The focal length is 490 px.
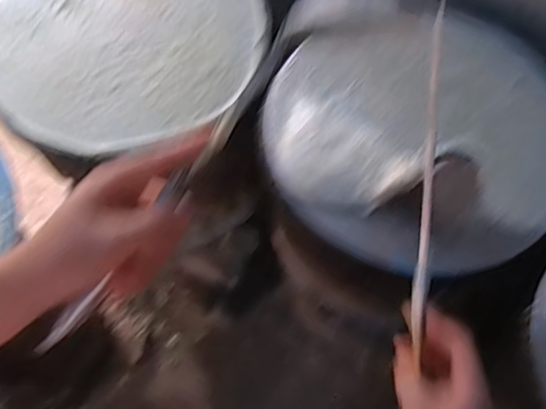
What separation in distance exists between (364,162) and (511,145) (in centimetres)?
18.7

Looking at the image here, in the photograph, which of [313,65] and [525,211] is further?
[313,65]

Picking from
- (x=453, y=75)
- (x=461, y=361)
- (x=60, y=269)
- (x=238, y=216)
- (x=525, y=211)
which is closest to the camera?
(x=60, y=269)

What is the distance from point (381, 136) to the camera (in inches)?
22.23

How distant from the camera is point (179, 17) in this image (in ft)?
2.215

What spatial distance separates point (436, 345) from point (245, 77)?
0.414 metres

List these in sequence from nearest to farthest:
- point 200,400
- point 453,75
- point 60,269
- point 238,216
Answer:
point 60,269
point 453,75
point 238,216
point 200,400

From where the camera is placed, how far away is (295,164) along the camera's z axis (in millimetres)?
554

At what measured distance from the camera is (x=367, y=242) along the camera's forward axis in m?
0.532

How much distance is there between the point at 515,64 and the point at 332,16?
45.5cm

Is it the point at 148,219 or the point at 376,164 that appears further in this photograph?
the point at 376,164

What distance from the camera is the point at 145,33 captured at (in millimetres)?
672

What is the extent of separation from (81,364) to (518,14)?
114.3 cm

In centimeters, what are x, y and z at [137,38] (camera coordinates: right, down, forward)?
(-17.8, -21.9, 66.9)

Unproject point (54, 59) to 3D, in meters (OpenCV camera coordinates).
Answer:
(-0.280, -0.187, 0.659)

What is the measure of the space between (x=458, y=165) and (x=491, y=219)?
72mm

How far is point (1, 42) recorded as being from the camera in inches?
26.52

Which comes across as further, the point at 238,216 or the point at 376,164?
the point at 238,216

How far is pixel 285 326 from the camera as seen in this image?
1.342m

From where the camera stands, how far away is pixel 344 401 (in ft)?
3.946

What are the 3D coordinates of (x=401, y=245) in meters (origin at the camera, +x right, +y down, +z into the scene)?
(0.141, 0.045, 0.526)

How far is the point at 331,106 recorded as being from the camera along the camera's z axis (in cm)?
59.7

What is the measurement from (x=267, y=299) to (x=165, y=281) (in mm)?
366
